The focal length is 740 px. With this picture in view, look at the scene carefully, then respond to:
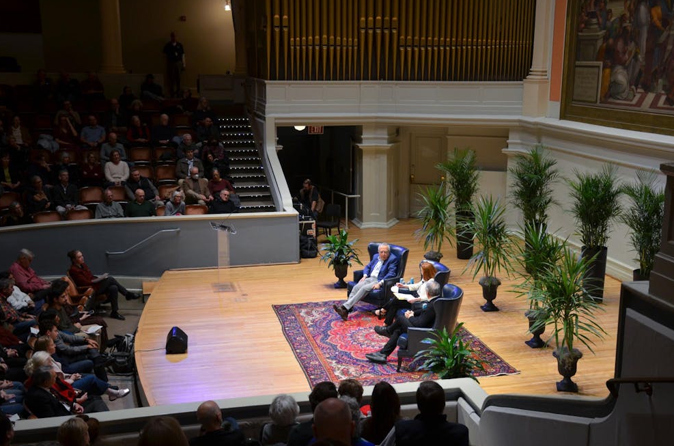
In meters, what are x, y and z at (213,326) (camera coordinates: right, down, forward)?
(-1.47, 1.23, 8.77)

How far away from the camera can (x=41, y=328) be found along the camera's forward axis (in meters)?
6.88

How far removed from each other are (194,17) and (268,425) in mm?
15611

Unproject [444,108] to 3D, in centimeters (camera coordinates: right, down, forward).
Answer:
(194, -207, 1332)

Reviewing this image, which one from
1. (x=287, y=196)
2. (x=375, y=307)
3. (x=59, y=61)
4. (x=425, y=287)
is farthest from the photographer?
(x=59, y=61)

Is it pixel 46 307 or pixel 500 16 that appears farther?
pixel 500 16

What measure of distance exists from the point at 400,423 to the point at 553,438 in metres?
1.41

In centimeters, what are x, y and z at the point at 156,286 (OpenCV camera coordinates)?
(-252, 88, 1026)

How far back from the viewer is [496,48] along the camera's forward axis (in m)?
13.1

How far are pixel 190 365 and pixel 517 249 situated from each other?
6.53 m

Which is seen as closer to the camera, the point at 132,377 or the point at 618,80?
the point at 132,377

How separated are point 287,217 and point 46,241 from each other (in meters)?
3.47

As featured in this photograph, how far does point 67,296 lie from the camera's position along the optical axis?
26.6 feet

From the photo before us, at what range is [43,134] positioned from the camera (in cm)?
1254

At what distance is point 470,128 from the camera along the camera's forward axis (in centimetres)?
1392

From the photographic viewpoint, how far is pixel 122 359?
7.97 meters

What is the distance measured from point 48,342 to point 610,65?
8.37 m

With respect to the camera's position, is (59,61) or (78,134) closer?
(78,134)

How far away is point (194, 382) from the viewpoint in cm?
719

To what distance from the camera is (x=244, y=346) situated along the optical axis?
26.7 ft

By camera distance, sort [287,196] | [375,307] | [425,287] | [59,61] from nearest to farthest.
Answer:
[425,287] → [375,307] → [287,196] → [59,61]

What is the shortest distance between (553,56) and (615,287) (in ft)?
13.5

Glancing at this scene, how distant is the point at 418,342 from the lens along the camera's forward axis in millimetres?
7461
